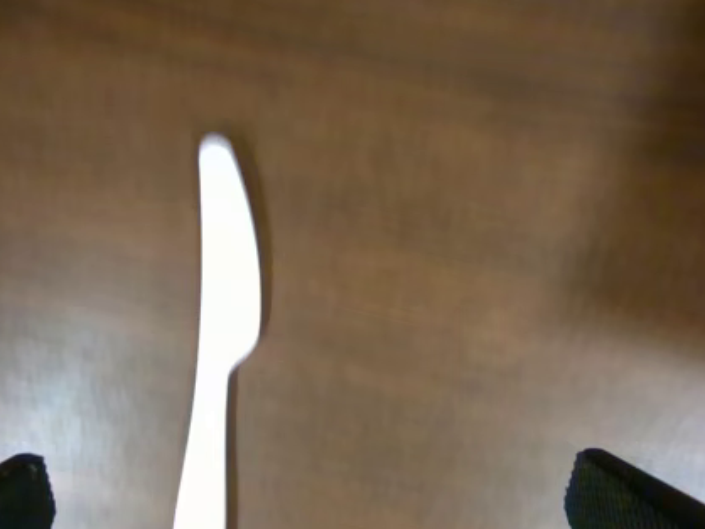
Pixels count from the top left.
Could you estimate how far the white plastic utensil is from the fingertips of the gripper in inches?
About 4.4 inches.

